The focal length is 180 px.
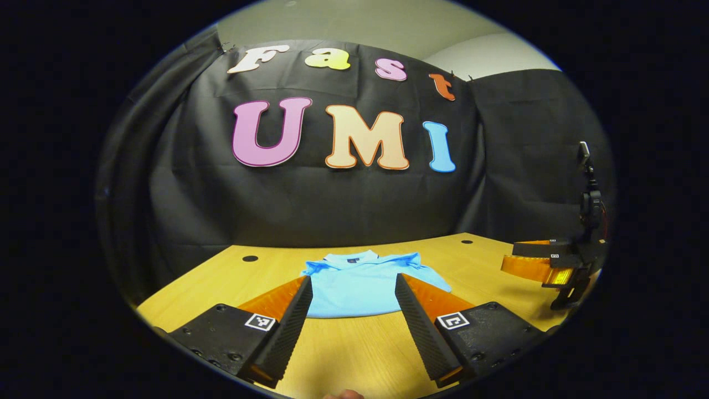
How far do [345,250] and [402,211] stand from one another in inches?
10.97

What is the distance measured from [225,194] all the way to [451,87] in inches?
53.24

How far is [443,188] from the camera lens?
0.72 meters

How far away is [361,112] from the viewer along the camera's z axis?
63.9 cm

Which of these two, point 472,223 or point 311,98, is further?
point 472,223

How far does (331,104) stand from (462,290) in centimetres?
80.6

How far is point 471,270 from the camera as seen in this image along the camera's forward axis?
0.35m

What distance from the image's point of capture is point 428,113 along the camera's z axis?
0.71 metres

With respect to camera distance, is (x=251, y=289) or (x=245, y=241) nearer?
(x=251, y=289)

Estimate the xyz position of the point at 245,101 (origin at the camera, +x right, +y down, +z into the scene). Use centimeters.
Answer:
(-45.1, -48.7, 51.0)

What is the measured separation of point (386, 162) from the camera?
0.66 m

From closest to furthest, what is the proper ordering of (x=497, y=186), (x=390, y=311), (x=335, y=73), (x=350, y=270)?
(x=390, y=311) → (x=350, y=270) → (x=335, y=73) → (x=497, y=186)

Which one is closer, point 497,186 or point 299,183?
point 299,183

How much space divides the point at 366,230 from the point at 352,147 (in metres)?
0.36

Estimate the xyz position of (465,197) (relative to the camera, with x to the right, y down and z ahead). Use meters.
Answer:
(0.544, -0.038, 0.750)

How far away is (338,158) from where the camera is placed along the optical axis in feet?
2.04

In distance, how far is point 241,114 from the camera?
0.51 metres

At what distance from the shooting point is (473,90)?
27.49 inches

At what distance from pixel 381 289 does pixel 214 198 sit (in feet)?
2.13

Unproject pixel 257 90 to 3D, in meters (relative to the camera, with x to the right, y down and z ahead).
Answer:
(-0.415, -0.553, 0.520)

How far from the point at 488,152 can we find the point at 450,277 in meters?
0.84

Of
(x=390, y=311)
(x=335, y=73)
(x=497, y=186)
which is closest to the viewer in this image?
(x=390, y=311)

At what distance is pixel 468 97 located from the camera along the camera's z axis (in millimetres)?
756
